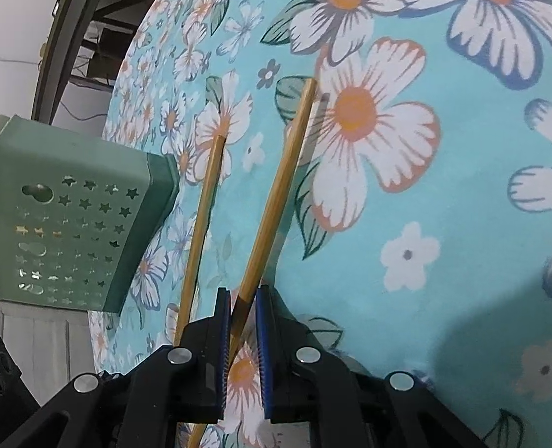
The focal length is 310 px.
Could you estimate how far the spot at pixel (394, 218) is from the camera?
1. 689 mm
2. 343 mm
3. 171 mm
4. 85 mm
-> 4. 85 mm
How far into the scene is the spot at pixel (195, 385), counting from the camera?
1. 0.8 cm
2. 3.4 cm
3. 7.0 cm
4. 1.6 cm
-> 3. 7.0 cm
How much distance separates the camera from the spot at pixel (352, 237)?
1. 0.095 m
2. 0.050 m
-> 1. 0.095 m
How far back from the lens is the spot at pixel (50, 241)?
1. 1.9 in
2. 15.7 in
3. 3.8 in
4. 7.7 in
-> 4. 7.7 in
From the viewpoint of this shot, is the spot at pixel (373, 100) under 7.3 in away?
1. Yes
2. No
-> 1. Yes
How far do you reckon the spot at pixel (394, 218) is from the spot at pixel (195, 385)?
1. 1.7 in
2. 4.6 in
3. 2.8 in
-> 3. 2.8 in
